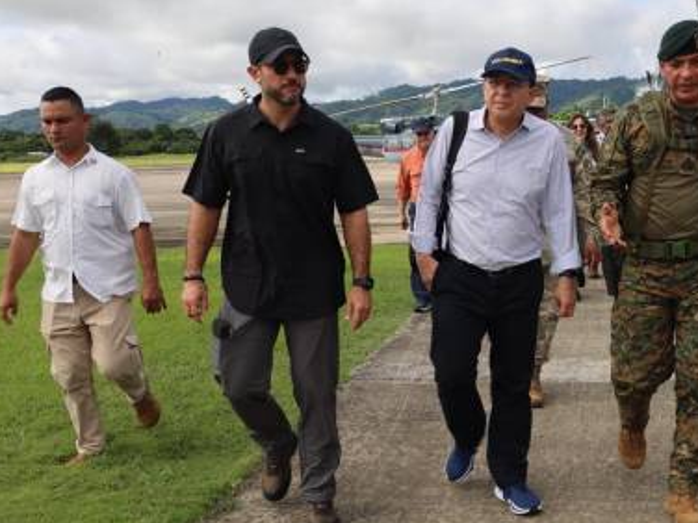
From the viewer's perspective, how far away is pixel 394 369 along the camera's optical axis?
615cm

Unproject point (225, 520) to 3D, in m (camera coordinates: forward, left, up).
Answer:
(3.75, 0.50, -1.06)

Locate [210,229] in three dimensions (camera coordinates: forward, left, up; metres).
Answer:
(3.74, 0.55, 0.13)

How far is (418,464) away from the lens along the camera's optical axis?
169 inches

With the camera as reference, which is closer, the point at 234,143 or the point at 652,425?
the point at 234,143

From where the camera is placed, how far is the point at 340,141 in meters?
3.63

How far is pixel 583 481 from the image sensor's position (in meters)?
3.93

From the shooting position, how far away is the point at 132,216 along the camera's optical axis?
464cm

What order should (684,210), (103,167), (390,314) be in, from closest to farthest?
(684,210) → (103,167) → (390,314)

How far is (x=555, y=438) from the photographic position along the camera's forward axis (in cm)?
457

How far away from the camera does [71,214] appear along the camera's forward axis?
4589 mm

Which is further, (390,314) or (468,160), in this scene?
(390,314)

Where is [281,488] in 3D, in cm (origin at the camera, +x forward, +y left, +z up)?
(389, 28, -98)

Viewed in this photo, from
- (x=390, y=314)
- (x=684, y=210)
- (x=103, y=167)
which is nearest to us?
(x=684, y=210)

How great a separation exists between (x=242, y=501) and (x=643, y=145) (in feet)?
7.46

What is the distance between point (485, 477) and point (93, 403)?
2.02m

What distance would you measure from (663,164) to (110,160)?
274cm

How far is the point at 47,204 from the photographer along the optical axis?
15.2 feet

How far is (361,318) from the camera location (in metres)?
3.65

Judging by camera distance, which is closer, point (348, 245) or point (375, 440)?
point (348, 245)

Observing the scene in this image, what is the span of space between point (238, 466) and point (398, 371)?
1956 millimetres

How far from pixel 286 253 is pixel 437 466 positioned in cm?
138

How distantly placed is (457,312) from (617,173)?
0.87 metres
